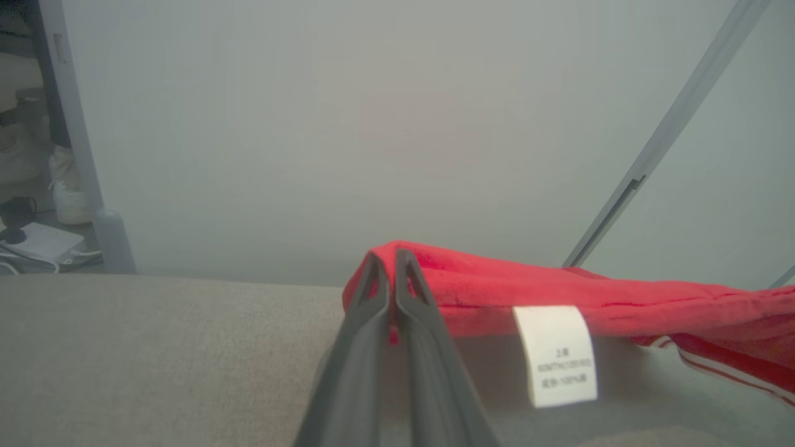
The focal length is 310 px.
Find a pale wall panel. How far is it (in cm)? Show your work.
Pixel: (372, 123)
Edges: (90, 142), (644, 142)
Apparent size = 644 - 90 = 554 px
Actual size ~ 92.2 cm
Distance = focal length * actual size / apparent size = 310 * 92.2 / 554 = 51.6 cm
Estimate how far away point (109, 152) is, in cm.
41.9
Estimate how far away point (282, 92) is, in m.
0.42
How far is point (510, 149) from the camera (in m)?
0.54
